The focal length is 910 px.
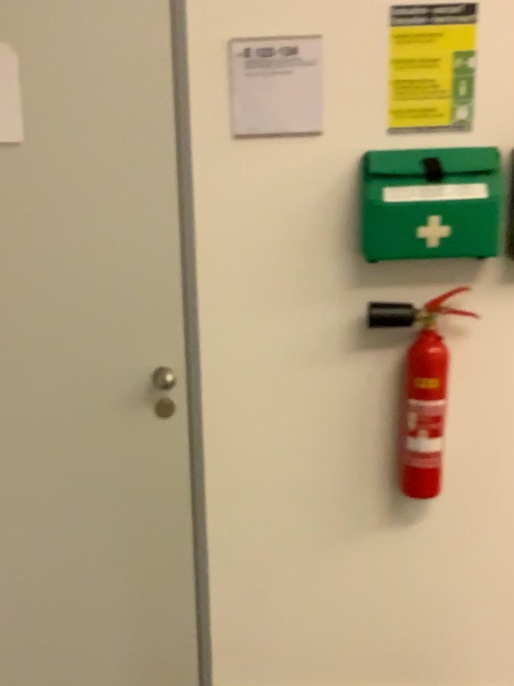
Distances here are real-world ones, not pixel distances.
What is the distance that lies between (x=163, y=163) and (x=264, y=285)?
0.39 metres

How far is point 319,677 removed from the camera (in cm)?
254

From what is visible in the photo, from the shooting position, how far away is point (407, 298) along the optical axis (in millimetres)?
2291

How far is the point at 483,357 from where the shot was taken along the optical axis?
231 centimetres

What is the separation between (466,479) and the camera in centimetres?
238

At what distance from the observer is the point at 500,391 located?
7.64 feet

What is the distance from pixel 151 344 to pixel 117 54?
27.5 inches

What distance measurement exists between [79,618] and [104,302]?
0.89 metres

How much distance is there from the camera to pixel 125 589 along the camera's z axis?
8.06 ft

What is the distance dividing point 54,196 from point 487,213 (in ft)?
3.39

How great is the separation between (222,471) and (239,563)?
0.92 feet

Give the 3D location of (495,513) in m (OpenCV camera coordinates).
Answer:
(0.63, 0.45, 2.40)

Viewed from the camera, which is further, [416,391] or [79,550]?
[79,550]

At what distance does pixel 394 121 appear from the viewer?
220cm

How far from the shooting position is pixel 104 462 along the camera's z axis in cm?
237

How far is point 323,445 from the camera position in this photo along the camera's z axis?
7.84ft

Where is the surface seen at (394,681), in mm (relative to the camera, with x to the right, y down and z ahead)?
(393, 960, 2528)

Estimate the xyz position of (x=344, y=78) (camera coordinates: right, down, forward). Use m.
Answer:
(0.21, -0.62, 2.21)

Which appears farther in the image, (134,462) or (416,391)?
(134,462)

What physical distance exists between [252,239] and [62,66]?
0.60 meters
